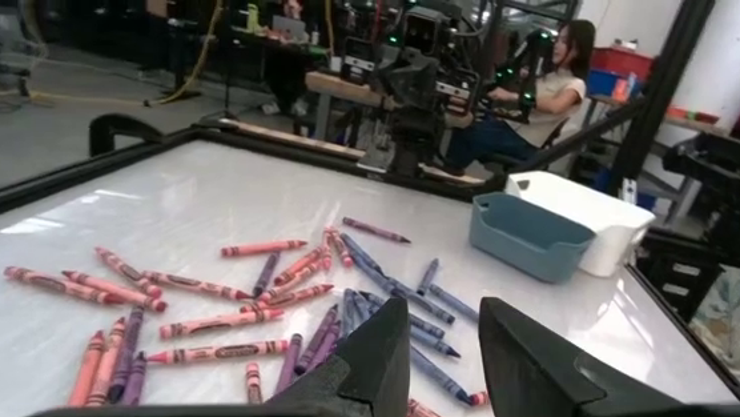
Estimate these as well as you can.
If you pull the dark teal plastic tray @ (541,228) toward the centre of the photo, on which side of it are you, right or left? -> left
Tapping the dark teal plastic tray @ (541,228) on its left edge sends it which way, toward the centre or away from the centre of the image? -> away from the centre
